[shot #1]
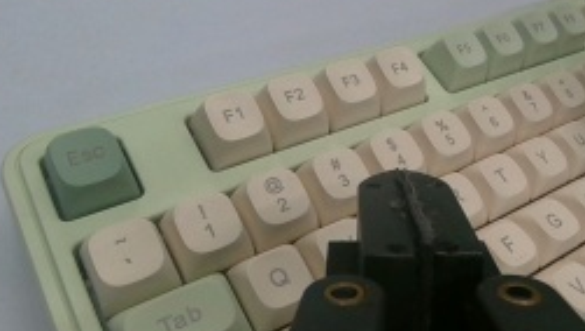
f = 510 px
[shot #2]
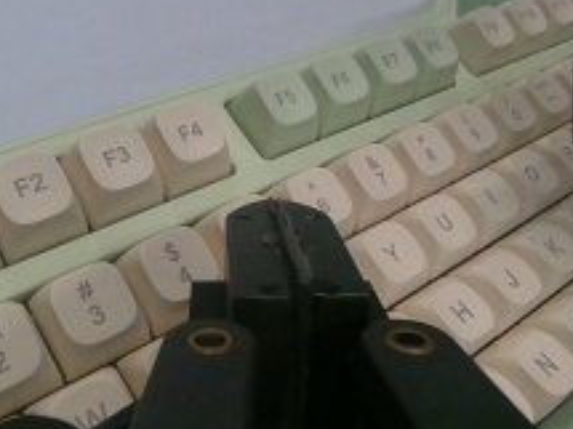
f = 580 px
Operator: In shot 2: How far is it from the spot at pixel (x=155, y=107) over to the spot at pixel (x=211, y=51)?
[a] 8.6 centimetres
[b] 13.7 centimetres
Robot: a
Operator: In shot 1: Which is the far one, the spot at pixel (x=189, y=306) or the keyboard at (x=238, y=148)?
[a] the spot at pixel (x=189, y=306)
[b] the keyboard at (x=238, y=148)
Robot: b
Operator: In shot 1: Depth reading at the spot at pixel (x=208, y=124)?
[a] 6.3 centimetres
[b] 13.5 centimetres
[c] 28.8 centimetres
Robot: b
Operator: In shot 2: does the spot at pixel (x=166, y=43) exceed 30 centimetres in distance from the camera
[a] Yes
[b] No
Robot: b
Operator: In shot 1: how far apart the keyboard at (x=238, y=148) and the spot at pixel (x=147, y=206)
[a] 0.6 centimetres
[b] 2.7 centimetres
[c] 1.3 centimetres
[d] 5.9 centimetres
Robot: b
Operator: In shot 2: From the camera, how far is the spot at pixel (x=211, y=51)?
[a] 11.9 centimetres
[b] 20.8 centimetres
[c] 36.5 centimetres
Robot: b
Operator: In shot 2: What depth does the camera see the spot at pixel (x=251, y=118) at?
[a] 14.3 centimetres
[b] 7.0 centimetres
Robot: a
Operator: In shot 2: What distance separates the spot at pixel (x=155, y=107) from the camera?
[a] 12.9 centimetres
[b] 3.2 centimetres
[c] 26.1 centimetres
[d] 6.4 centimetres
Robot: a
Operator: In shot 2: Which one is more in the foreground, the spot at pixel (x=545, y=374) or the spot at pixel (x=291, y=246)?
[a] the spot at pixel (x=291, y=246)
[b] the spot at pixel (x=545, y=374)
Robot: a
